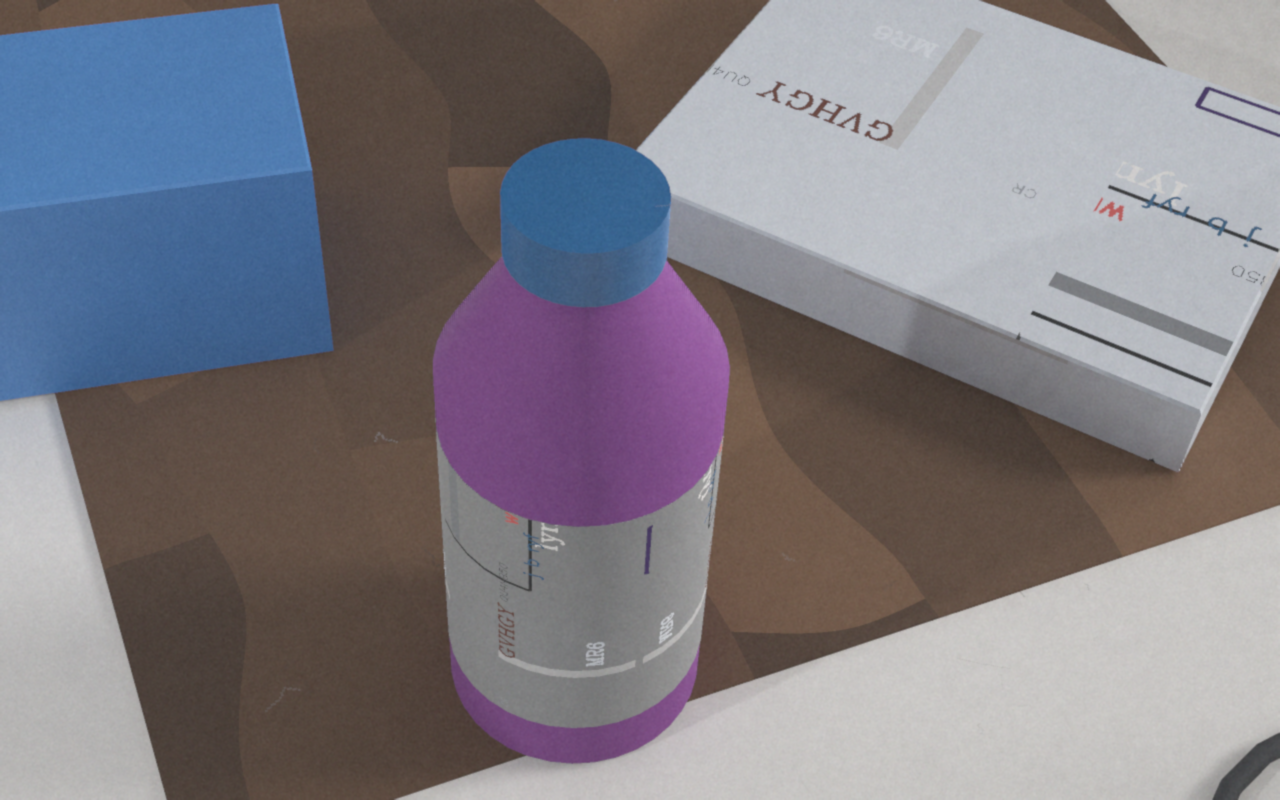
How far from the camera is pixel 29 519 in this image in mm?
457

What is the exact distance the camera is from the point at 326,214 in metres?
0.532

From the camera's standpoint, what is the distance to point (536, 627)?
37.9 cm

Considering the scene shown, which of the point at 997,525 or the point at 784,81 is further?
the point at 784,81

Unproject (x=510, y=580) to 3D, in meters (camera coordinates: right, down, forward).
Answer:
(-0.026, 0.036, 0.370)

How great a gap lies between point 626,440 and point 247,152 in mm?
158

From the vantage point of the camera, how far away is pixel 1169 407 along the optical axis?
46.6 cm

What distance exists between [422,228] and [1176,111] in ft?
0.719

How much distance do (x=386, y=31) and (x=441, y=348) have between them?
0.845 ft

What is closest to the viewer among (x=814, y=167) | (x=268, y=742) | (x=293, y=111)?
(x=268, y=742)

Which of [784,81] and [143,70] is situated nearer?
[143,70]

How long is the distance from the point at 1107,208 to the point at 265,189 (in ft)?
0.741

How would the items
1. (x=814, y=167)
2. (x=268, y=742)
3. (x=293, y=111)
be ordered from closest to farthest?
(x=268, y=742)
(x=293, y=111)
(x=814, y=167)

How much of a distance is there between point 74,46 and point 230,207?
0.067 metres

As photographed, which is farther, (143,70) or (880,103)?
(880,103)

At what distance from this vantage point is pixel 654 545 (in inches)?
14.33

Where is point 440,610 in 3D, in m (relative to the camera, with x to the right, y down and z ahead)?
(-0.047, 0.050, 0.442)

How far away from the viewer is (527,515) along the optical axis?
1.157 ft

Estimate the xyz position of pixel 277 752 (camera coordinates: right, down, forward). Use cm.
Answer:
(-8.0, 7.8, 41.5)

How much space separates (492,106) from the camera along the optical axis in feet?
1.859

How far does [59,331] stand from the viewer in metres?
0.467

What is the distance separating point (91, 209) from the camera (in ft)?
1.447

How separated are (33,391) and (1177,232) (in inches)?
11.99
